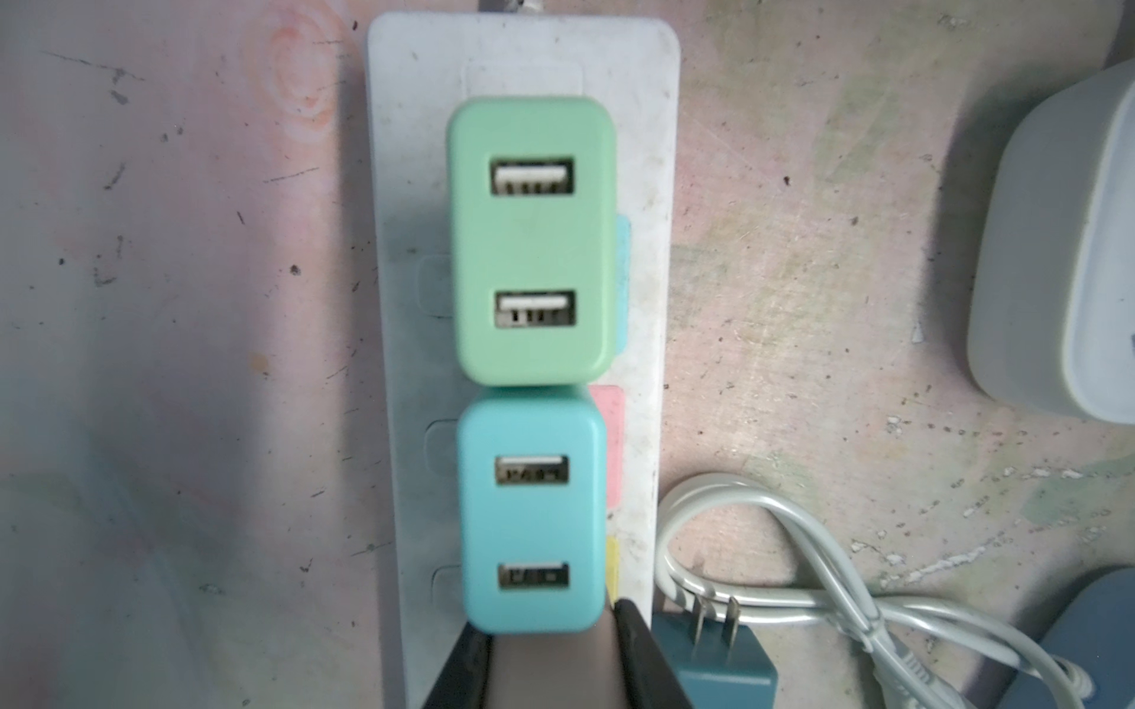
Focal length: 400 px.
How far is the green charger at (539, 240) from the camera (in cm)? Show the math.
Actual size ≈ 2.5 cm
Endpoints: (452, 242), (616, 239)
Size in the image = √((616 − 452)² + (242 − 239)²) = 164 px
Distance from the camera = focal length × actual size ÷ size in the image = 400 × 2.5 ÷ 164 = 6.1 cm
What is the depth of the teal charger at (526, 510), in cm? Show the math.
Actual size ≈ 2.5 cm
Endpoints: (460, 512), (604, 508)
Size in the image = √((604 − 460)² + (512 − 508)²) = 144 px
Distance from the camera = focal length × actual size ÷ size in the image = 400 × 2.5 ÷ 144 = 6.9 cm
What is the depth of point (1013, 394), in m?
0.132
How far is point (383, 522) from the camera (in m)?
0.149
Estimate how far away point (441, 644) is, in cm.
12.3
